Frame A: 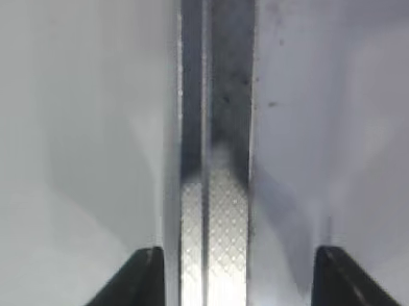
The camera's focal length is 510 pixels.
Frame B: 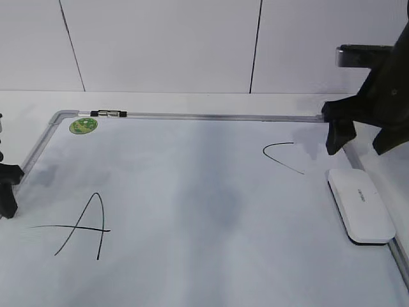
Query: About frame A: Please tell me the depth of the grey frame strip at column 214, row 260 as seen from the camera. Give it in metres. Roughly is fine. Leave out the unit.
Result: 0.12
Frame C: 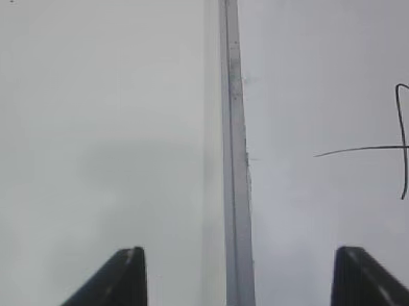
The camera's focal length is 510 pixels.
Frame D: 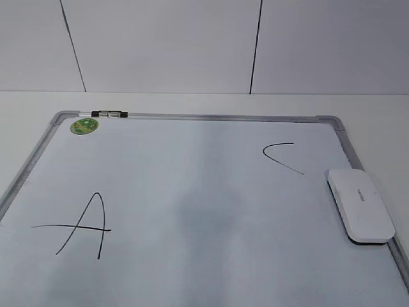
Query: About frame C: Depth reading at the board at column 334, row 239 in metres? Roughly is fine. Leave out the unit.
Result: 0.33
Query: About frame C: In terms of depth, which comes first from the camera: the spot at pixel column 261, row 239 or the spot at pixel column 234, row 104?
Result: spot at pixel column 261, row 239
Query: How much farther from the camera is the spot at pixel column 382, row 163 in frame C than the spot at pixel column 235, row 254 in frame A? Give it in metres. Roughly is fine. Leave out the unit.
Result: 0.24
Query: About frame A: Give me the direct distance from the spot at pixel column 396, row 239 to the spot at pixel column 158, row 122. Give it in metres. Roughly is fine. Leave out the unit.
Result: 0.06
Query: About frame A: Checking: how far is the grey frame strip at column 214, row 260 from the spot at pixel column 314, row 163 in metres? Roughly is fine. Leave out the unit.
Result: 0.03
